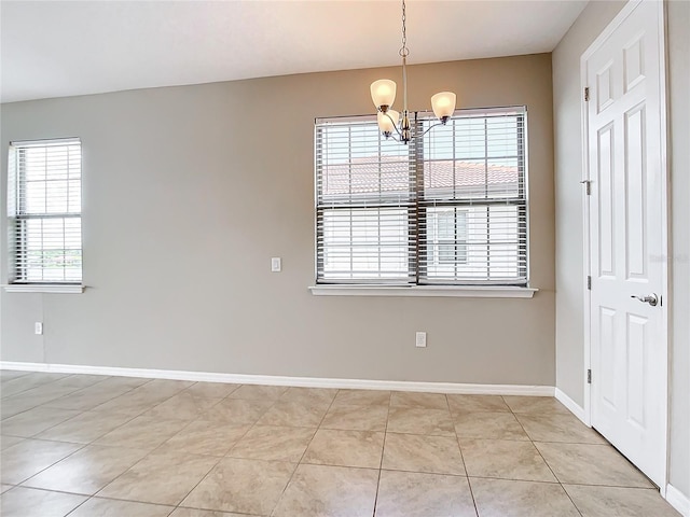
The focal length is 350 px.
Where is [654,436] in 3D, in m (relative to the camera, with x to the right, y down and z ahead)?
(1.47, 0.85, 1.66)

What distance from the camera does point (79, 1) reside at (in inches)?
85.0

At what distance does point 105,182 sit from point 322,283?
2.32 m

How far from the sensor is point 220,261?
124 inches

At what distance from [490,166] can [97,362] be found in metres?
4.02

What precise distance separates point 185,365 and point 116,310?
87 centimetres

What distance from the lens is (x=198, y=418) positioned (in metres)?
2.45

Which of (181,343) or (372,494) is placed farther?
(181,343)

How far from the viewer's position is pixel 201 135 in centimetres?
318

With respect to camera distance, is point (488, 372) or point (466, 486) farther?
point (488, 372)

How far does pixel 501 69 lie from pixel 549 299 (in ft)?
6.13

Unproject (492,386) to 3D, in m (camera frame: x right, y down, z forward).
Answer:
(1.18, 1.03, 2.81)

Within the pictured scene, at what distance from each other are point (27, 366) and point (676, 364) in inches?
200

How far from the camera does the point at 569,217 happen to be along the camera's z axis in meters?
2.48

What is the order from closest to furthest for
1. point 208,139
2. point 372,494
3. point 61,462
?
point 372,494 → point 61,462 → point 208,139

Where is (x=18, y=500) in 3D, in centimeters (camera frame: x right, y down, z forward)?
(-151, 112, 162)

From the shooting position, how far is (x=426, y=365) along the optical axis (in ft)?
9.46

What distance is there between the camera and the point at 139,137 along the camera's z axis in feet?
10.8

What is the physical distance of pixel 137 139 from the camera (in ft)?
10.8

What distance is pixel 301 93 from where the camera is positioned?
120 inches

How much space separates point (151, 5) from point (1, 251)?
3073 mm

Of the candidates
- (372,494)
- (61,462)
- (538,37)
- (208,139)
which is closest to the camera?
(372,494)

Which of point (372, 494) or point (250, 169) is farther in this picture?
point (250, 169)
